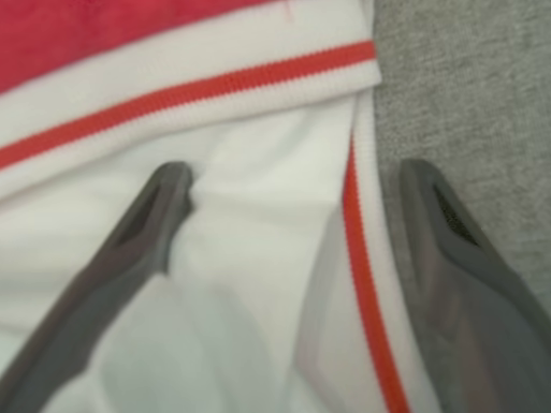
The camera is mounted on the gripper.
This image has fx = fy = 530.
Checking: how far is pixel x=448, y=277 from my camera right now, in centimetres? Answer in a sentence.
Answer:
Pixel x=448, y=277 sits 8.0 centimetres from the camera.
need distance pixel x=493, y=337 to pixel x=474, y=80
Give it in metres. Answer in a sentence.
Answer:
As the crow flies, pixel x=493, y=337 to pixel x=474, y=80 is 0.044 metres.
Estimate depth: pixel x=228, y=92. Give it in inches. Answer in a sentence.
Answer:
In camera coordinates, pixel x=228, y=92 has a depth of 3.7 inches.
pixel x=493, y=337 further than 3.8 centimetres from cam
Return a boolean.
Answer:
True
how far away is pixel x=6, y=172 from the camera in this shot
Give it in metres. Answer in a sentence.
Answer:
From the viewpoint of this photo, pixel x=6, y=172 is 0.101 metres away.
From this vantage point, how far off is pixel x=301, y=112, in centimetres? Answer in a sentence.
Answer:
Pixel x=301, y=112 has a depth from the camera of 9.4 centimetres.
